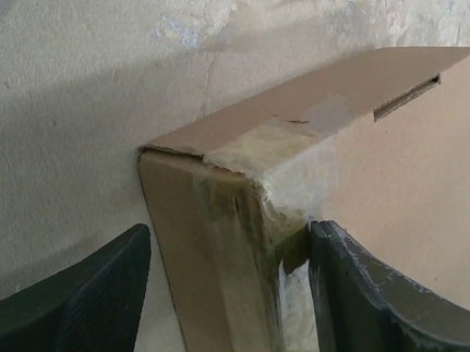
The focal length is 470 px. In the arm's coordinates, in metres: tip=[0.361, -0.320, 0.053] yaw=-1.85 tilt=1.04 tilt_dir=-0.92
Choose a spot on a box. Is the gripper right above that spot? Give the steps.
Box: pixel (350, 147)
Spot straight below the gripper: (235, 228)
Offset right in the image ~ 0.036 m
Offset up in the image ~ 0.025 m
Image right, in the arm's axes = (cos(yaw), sin(yaw)) = (cos(-1.85), sin(-1.85)) = (-0.276, -0.961)
Image up, in the arm's axes = (-sin(yaw), cos(yaw)) = (0.961, -0.276)
Move = offset right * image right + offset up * image up = 0.036 * (-0.276, -0.961) + 0.025 * (0.961, -0.276) = (0.014, -0.041) m
Target = tip + move = (0.361, -0.320) + (0.014, -0.041) = (0.375, -0.361) m
Distance to move = sqrt(0.014**2 + (-0.041)**2) = 0.043 m
Lined up (within 0.02 m)? 0.043 >= 0.02, so no
